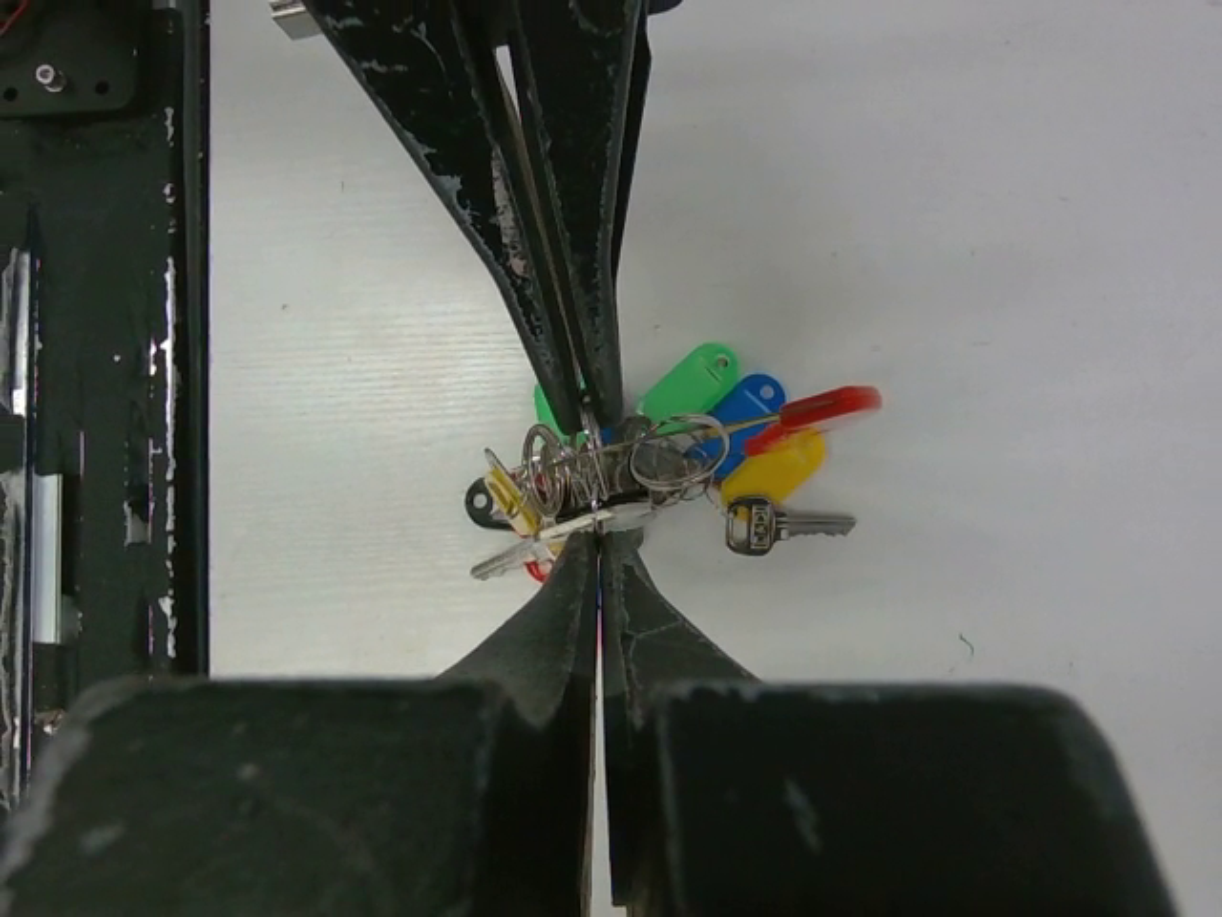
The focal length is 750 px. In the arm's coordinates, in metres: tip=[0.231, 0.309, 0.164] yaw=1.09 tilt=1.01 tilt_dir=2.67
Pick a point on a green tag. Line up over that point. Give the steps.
Green tag: at (701, 377)
Where the gripper would land: (607, 549)
Gap right in the image ≈ 0.036 m
Gap up in the image ≈ 0.065 m
Image right, in the arm's axes = (cos(yaw), sin(yaw)) = (cos(1.09), sin(1.09)) = (0.462, 0.887)
Image up, in the arm's axes = (-sin(yaw), cos(yaw)) = (-0.887, 0.462)
Move = gap right * image right + gap up * image up = 0.036 * (0.462, 0.887) + 0.065 * (-0.887, 0.462) = (-0.041, 0.062) m
Goal = tip + move = (0.231, 0.309) + (-0.041, 0.062) = (0.190, 0.371) m
Length of the move = sqrt((-0.041)^2 + 0.062^2) = 0.074 m
Lined up to begin with (within 0.02 m)? 0.074 >= 0.02, so no
